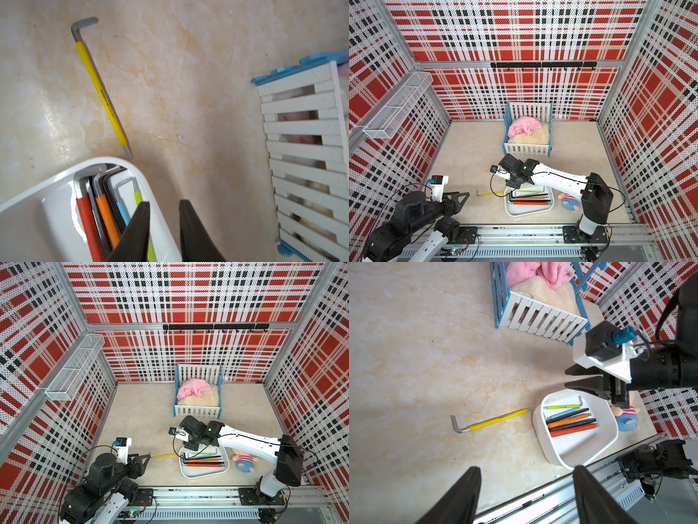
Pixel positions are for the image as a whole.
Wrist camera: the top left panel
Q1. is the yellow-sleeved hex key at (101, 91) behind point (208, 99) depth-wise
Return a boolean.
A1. False

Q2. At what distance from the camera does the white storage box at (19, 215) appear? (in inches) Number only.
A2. 6.1

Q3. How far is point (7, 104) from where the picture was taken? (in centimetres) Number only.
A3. 16.3

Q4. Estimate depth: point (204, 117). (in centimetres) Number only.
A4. 25.0

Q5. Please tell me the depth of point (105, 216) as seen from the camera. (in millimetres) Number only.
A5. 190

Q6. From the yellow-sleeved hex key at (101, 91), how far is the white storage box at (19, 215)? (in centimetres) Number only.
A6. 16.7

